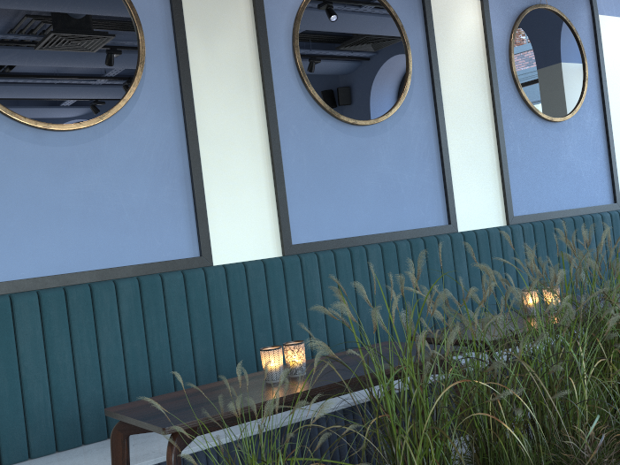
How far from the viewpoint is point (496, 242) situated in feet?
16.5

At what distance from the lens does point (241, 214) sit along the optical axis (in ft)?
13.4

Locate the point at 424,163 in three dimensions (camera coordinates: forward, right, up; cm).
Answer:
(482, 71, 43)

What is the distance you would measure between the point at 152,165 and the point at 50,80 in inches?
23.4

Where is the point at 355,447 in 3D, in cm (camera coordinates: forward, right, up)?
(370, 21, -101)

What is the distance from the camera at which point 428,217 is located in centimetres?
481

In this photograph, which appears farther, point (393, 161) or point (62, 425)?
point (393, 161)

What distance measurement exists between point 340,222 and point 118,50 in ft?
4.91

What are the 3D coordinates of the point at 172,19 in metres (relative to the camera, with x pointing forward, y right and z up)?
(3.94, -0.68, 1.06)

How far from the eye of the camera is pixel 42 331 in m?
3.46

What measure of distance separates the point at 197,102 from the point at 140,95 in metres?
0.30

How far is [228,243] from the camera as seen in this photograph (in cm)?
404

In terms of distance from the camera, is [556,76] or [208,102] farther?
[556,76]

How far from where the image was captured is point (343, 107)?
4.49 metres

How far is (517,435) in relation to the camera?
2090 mm

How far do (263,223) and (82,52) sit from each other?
1.21 m

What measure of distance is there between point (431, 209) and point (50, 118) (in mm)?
2308

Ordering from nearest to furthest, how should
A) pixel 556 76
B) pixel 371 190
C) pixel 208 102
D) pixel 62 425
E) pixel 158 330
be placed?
1. pixel 62 425
2. pixel 158 330
3. pixel 208 102
4. pixel 371 190
5. pixel 556 76

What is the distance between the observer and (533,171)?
5398mm

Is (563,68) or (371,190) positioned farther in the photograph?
(563,68)

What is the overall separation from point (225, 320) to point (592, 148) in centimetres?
334

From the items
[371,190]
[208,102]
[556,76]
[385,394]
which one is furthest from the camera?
[556,76]

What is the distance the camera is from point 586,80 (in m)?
5.76
